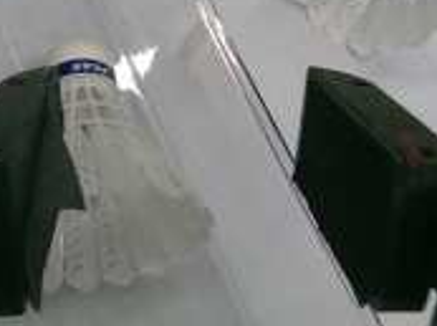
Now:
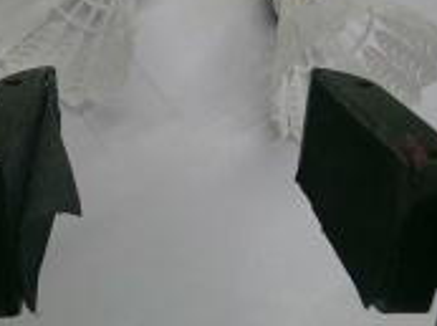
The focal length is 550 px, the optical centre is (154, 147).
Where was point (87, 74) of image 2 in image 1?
[371, 29]
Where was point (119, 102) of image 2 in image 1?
[394, 58]
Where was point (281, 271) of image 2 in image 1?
out of view
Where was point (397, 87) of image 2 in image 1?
out of view
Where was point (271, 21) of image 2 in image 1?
out of view
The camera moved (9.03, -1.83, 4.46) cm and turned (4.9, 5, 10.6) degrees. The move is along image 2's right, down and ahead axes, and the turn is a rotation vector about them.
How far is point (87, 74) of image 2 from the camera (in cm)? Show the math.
Match in image 1: (371, 29)
Lens distortion: small
Corrected for the turn = (371, 29) rotated by (-4.9, -5, -10.6) degrees = (295, 48)
Parallax in x = 295 - 87 = 208 px
Pixels from centre = 295 - 154 = 141 px
Depth = (focal length · move right - pixels from centre · move ahead) / parallax = (550 · 9.03 - 141 · 4.46) / 208 = (4966.5 - 628.86) / 208 = 4337.64 / 208 = 20.9 cm
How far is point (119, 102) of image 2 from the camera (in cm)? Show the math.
Match in image 1: (394, 58)
Lens distortion: small
Corrected for the turn = (394, 58) rotated by (-4.9, -5, -10.6) degrees = (321, 71)
Parallax in x = 321 - 119 = 202 px
Pixels from centre = 321 - 154 = 167 px
Depth = (focal length · move right - pixels from centre · move ahead) / parallax = (550 · 9.03 - 167 · 4.46) / 202 = (4966.5 - 744.82) / 202 = 4221.68 / 202 = 20.9 cm
